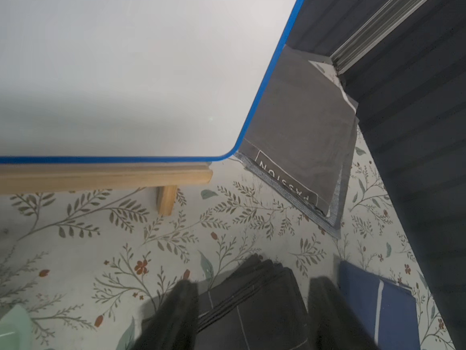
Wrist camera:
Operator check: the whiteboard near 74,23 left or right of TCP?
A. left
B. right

A.

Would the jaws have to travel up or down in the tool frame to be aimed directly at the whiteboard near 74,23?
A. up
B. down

A.

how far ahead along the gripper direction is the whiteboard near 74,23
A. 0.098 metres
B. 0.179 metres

A.

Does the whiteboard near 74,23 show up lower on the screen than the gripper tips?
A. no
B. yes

A.

